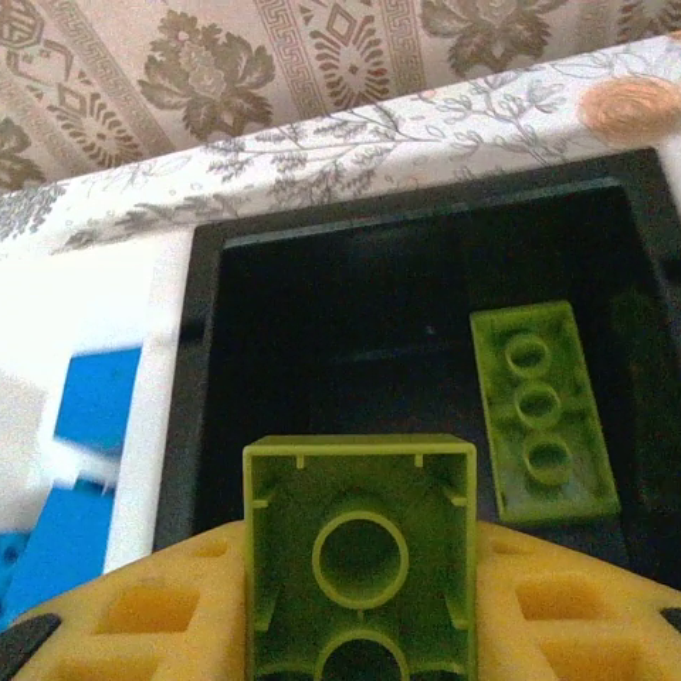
[request] Which way does the lime green lego at (362,552) slide in the picture if it's pulled toward the small blue brick at (94,412), right or left?
[A] left [B] right
[reply] [A]
[request] Drawing a vertical line through the lime green lego at (362,552), how many of the small blue brick at (94,412) and the lime green lego at (362,552) lie strictly to its left in the picture: none or one?
[A] one [B] none
[reply] [A]
